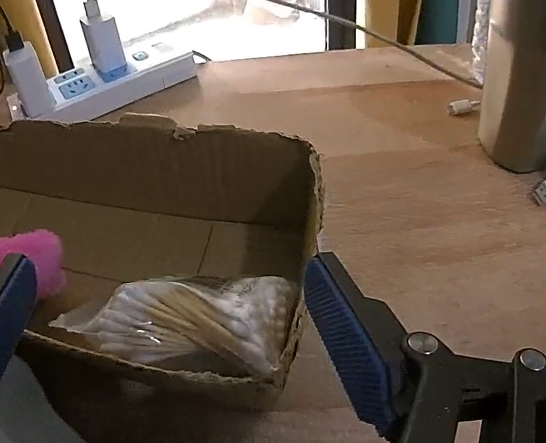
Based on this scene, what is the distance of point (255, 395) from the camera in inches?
6.34

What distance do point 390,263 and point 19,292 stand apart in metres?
0.204

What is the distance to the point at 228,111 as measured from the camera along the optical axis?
1.173ft

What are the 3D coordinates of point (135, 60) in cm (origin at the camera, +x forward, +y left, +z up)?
(37.9, 13.4, 16.0)

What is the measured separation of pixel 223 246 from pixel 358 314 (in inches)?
6.42

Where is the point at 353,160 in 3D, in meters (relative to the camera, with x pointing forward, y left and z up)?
(0.307, -0.061, 0.043)

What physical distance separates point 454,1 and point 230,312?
1065 millimetres

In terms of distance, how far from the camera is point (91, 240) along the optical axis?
256 millimetres

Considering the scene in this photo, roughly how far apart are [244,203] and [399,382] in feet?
0.597

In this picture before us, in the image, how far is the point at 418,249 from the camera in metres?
0.251

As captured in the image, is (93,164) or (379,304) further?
(93,164)

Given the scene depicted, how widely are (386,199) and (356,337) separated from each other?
0.201 m

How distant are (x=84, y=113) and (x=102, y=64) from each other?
5.4 cm

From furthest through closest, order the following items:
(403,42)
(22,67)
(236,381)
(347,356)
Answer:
(403,42) > (22,67) > (236,381) > (347,356)

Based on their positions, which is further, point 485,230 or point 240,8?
point 240,8

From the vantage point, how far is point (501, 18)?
224mm

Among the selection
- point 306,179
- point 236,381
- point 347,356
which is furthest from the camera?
point 306,179

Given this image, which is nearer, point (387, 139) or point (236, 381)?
point (236, 381)

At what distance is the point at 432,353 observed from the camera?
84 millimetres

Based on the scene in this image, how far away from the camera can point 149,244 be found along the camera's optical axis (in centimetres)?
25.5

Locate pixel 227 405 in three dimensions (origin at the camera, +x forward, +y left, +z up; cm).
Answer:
(19.3, 1.8, -9.2)

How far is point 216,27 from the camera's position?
6.743 feet

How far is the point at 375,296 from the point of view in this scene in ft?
0.762
